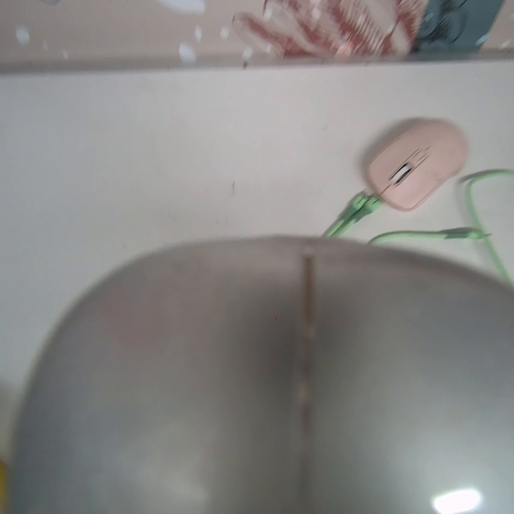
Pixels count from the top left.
the pink mouse at pixel [425, 157] camera distance - 24.8 centimeters.
required jaw opening for the pink mouse at pixel [425, 157] - 5.4 centimeters.
the pink mouse at pixel [425, 157] length - 9.4 centimeters.
